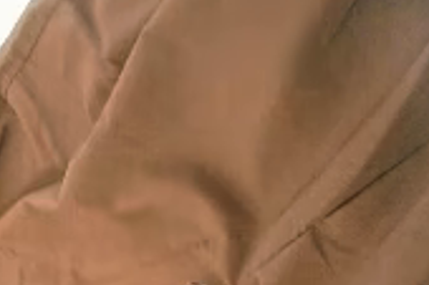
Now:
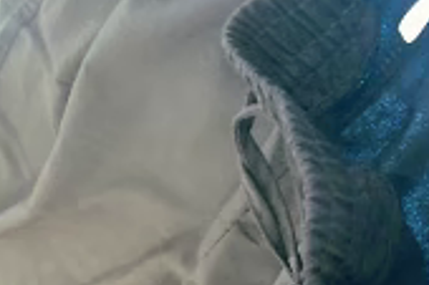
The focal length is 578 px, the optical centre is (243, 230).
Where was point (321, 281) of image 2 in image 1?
moved
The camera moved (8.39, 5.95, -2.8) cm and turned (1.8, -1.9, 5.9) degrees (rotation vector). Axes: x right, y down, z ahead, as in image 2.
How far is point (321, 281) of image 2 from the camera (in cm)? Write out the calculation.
Same point in image 1: it moved, so can't triangulate
Depth by eye ≈ 14.7 cm
